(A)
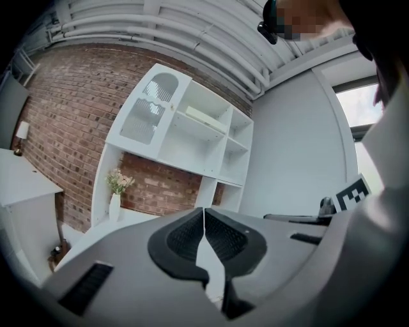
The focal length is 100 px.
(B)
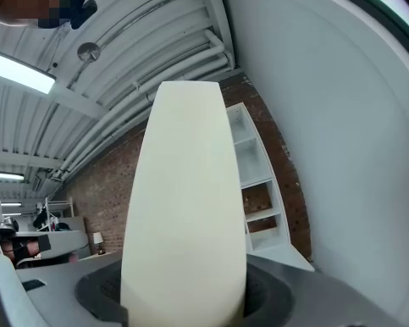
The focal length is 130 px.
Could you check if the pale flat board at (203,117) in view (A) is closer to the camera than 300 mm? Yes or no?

No.

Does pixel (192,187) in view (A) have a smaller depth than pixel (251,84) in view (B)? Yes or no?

Yes.

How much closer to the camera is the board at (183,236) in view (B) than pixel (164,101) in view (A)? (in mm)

453

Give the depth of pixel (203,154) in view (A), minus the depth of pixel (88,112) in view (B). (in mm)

-448

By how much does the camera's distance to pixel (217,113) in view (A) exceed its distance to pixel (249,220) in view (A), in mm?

844

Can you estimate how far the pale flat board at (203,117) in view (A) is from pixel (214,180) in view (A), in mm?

451

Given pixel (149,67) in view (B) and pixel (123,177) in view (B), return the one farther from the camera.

pixel (123,177) in view (B)

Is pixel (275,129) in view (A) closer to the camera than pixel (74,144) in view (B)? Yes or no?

Yes.

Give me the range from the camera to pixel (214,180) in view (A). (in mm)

671

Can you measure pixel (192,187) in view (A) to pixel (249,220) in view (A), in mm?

861

